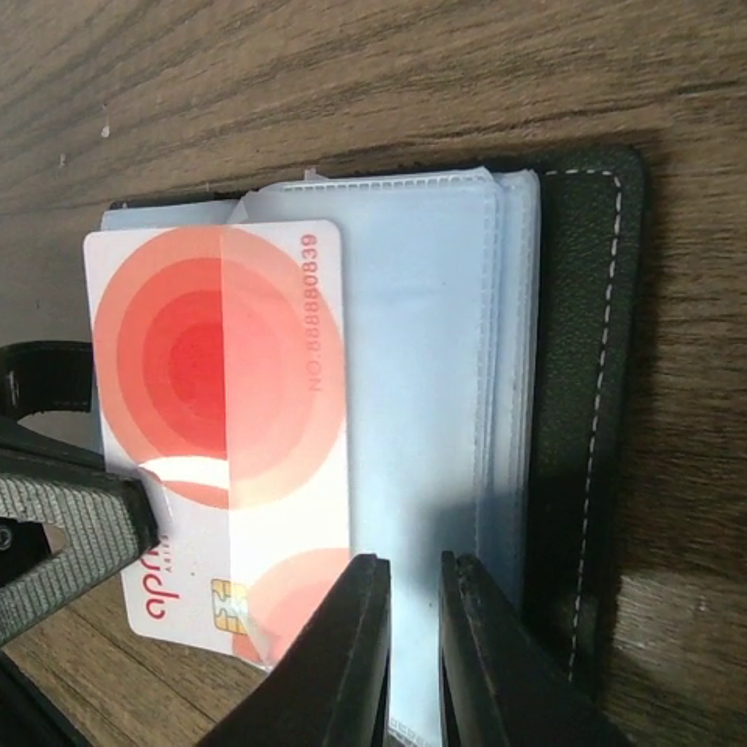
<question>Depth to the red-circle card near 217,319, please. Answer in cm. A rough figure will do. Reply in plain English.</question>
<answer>The z-distance from the camera to the red-circle card near 217,319 is 11cm.</answer>
